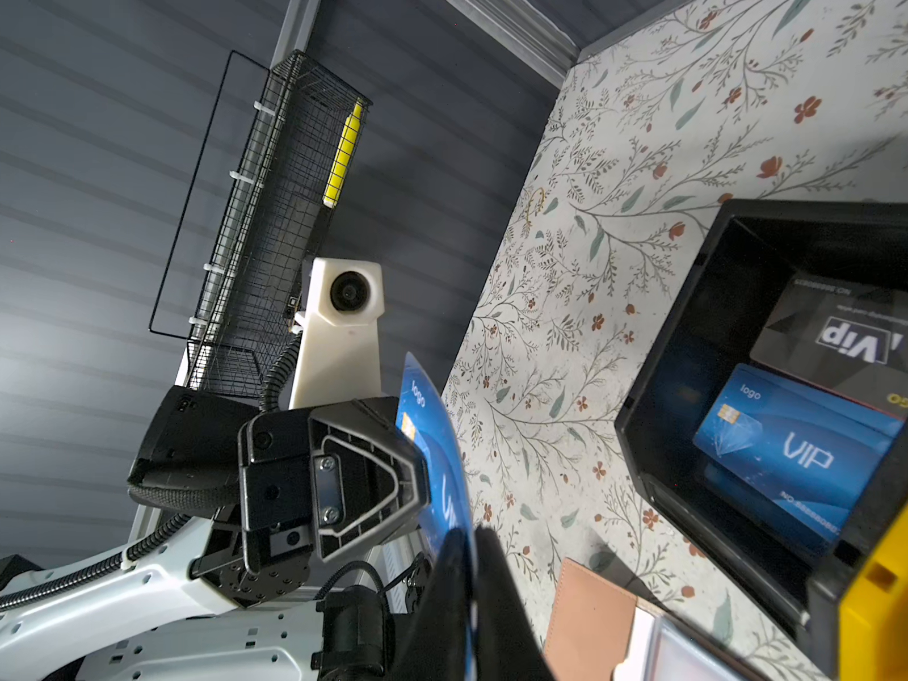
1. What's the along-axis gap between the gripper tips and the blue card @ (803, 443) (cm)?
9.3
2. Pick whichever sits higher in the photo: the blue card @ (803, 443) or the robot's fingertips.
the blue card @ (803, 443)
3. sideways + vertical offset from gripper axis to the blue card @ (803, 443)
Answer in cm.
right: 17.9, down: 5.3
